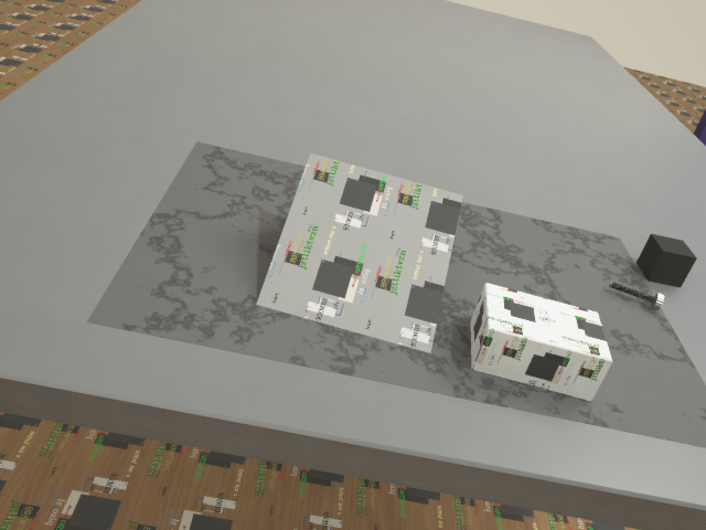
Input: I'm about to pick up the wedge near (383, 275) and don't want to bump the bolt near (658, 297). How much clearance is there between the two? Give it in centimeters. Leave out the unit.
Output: 15.5
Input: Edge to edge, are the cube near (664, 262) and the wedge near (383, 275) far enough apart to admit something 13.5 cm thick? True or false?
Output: true
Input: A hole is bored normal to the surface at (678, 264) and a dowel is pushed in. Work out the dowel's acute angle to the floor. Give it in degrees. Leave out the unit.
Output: 0
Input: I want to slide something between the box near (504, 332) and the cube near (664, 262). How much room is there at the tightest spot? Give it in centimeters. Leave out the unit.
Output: 17.2
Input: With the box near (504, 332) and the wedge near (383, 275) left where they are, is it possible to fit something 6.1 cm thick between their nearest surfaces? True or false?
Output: false
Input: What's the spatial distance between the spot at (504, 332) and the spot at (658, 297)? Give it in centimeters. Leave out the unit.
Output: 21.7
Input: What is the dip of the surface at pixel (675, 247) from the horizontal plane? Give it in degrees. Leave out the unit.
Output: 1
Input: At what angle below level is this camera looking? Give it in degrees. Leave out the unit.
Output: 31
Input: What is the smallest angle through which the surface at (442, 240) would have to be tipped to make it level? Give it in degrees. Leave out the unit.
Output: 29
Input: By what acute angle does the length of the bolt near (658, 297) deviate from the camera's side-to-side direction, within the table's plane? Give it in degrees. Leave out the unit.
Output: 20
